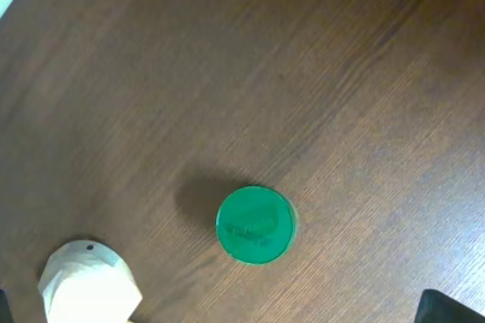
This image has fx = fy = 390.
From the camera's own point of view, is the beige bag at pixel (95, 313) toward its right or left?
left
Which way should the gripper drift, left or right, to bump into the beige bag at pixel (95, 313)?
left
